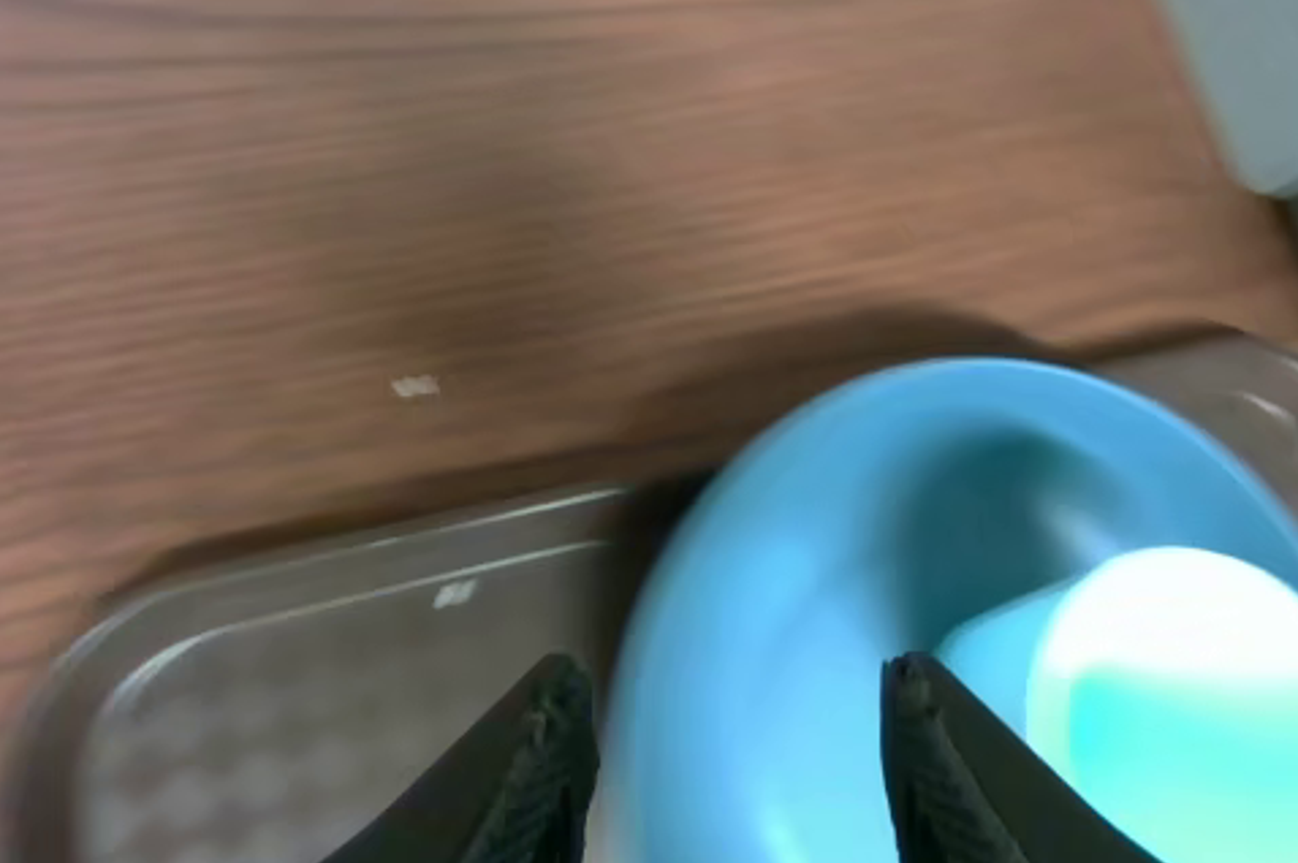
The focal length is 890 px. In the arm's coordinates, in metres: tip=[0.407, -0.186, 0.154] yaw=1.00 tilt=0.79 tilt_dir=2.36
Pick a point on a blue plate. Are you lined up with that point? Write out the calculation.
Blue plate: pixel (973, 476)
Where the gripper would land if lowered vertically: (620, 684)
Gap right in the picture ≈ 0.108 m
Gap up in the picture ≈ 0.062 m
Picture right, in the arm's axes = (cos(yaw), sin(yaw)) = (cos(1.00), sin(1.00)) = (0.540, 0.841)
Picture up, in the arm's axes = (-sin(yaw), cos(yaw)) = (-0.841, 0.540)
Move = gap right · picture right + gap up · picture up = 0.108 · (0.540, 0.841) + 0.062 · (-0.841, 0.540) = (0.006, 0.124) m
Goal = tip + move = (0.407, -0.186) + (0.006, 0.124) = (0.413, -0.062) m
Length of the move = √(0.006² + 0.124²) = 0.124 m
Lined up (within 0.02 m)? 0.124 ≥ 0.02, so no
